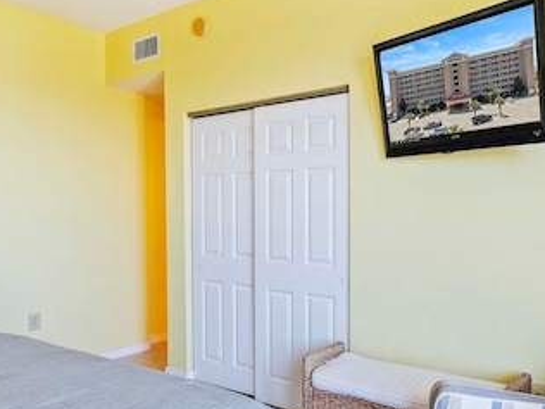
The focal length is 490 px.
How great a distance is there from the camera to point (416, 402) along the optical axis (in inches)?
78.9

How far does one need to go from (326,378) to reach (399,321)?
1.71ft

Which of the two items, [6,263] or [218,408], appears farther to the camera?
[6,263]

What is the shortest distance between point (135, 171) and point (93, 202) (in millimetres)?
478

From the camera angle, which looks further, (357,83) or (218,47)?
(218,47)

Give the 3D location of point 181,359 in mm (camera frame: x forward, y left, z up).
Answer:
(3683, 660, -1167)

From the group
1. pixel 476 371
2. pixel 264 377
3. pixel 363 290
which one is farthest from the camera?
pixel 264 377

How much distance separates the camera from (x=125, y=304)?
4338 millimetres

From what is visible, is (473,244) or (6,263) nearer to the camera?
(473,244)

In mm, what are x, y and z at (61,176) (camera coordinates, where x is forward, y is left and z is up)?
(3936, 1613, 205)

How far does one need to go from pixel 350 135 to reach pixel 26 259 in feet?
8.45

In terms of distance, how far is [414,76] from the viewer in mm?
2274

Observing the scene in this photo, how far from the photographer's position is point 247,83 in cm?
324

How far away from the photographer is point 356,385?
2.20 m

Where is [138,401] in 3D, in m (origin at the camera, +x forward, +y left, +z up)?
(1.34, 0.35, -0.53)

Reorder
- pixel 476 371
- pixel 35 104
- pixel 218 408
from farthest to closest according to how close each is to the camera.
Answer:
pixel 35 104
pixel 476 371
pixel 218 408

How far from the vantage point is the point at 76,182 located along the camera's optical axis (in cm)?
403

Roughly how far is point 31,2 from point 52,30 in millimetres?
294

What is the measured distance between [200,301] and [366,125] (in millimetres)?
1813

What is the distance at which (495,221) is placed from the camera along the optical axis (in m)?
2.22

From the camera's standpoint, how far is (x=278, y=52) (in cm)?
306

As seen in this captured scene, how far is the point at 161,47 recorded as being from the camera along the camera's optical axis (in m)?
3.78

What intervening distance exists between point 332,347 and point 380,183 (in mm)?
936
